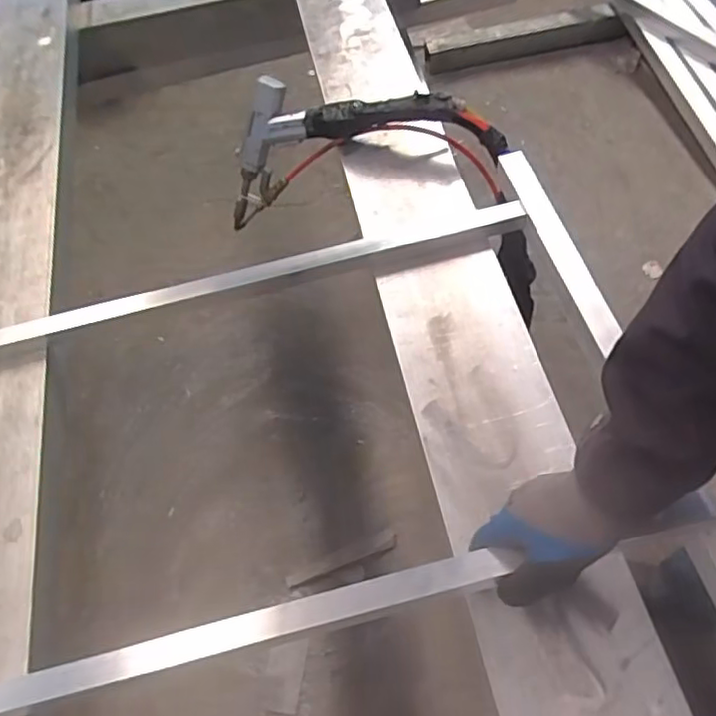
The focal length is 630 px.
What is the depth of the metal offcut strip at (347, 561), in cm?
128.0
